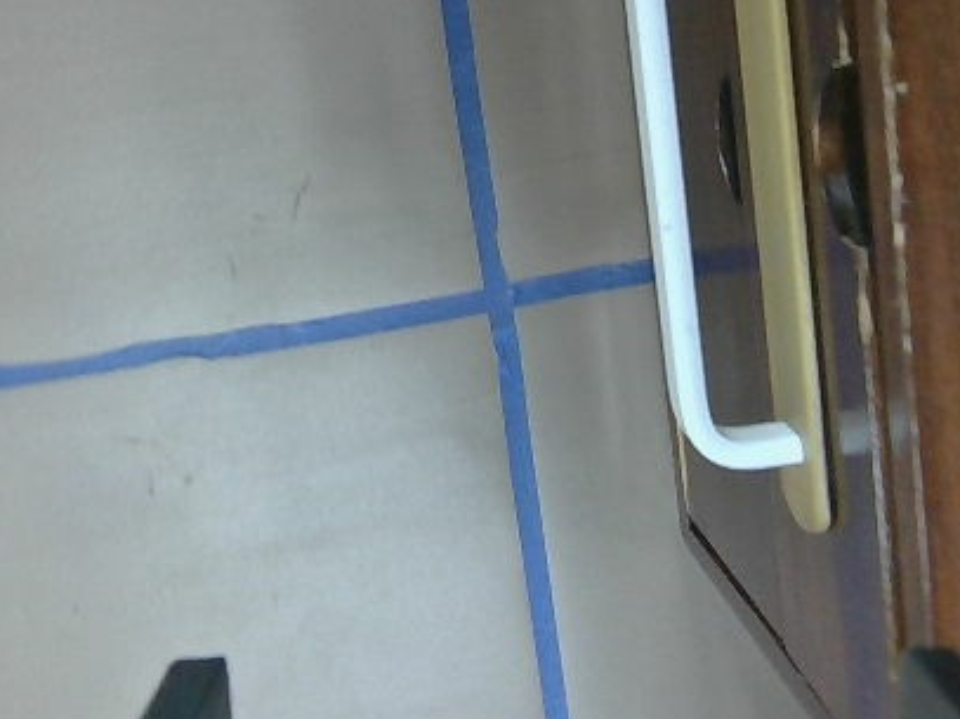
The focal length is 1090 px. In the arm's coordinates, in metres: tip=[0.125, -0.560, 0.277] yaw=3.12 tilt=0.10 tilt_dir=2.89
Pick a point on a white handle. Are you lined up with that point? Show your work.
White handle: at (654, 114)
Where the gripper would land: (439, 336)
Gap right in the image ≈ 0.046 m
Gap up in the image ≈ 0.083 m
Image right, in the arm's axes = (cos(yaw), sin(yaw)) = (cos(3.12), sin(3.12)) = (-1.000, 0.022)
Image up, in the arm's axes = (-sin(yaw), cos(yaw)) = (-0.022, -1.000)
Move = gap right × image right + gap up × image up = 0.046 × (-1.000, 0.022) + 0.083 × (-0.022, -1.000) = (-0.048, -0.082) m
Target = tip + move = (0.125, -0.560) + (-0.048, -0.082) = (0.077, -0.642) m
Distance to move = √((-0.048)² + (-0.082)²) = 0.095 m
Lined up (within 0.02 m)? 0.095 ≥ 0.02, so no
